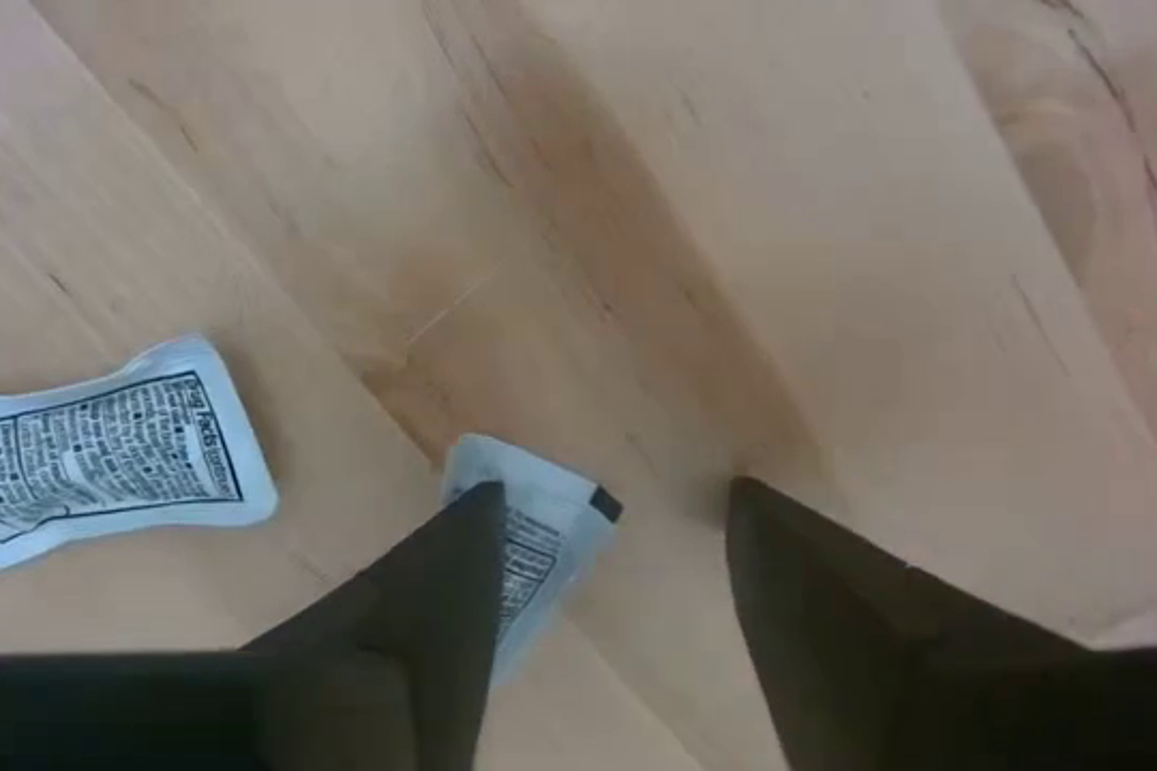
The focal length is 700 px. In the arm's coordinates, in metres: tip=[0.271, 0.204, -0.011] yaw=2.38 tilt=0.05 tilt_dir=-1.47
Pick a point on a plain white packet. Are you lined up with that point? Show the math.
Plain white packet: at (16, 474)
Spot straight below the gripper: (625, 501)
Error right in the image ≈ -0.093 m
Error up in the image ≈ 0.006 m
Image right, in the arm's axes = (cos(yaw), sin(yaw)) = (cos(2.38), sin(2.38)) = (-0.724, 0.690)
Image up, in the arm's axes = (-sin(yaw), cos(yaw)) = (-0.690, -0.724)
Move = error right * image right + error up * image up = -0.093 * (-0.724, 0.690) + 0.006 * (-0.690, -0.724) = (0.063, -0.069) m
New position = tip + move = (0.271, 0.204) + (0.063, -0.069) = (0.334, 0.135) m
Length of the move = sqrt(0.063^2 + (-0.069)^2) = 0.093 m
Lined up (within 0.02 m)? 0.093 >= 0.02, so no
